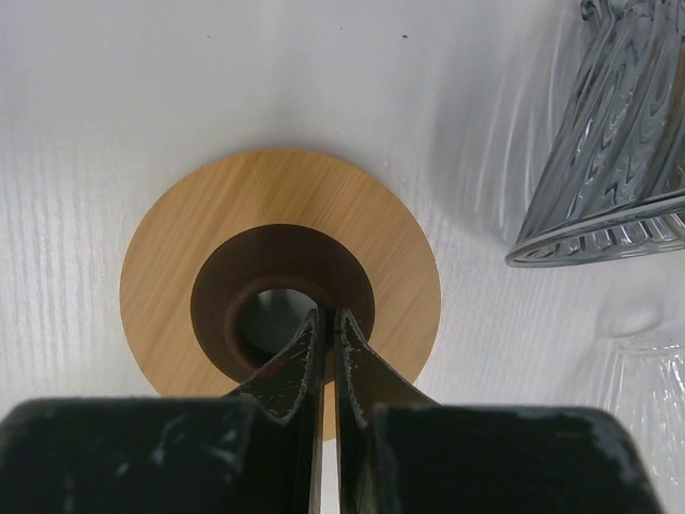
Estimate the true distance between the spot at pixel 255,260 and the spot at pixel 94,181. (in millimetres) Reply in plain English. Straight-line distance, the spot at pixel 255,260 to the spot at pixel 94,181: 64 mm.
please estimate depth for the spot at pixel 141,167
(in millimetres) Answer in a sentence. The camera is separated from the spot at pixel 141,167 by 149 mm.
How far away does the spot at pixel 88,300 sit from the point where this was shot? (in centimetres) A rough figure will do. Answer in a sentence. The spot at pixel 88,300 sits 16 cm from the camera.
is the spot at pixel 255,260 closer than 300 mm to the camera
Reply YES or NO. YES
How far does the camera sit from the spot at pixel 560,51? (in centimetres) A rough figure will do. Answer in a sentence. The spot at pixel 560,51 lies at roughly 15 cm from the camera.
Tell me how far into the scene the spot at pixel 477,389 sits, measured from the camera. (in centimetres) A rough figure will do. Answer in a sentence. Looking through the camera, the spot at pixel 477,389 is about 19 cm away.
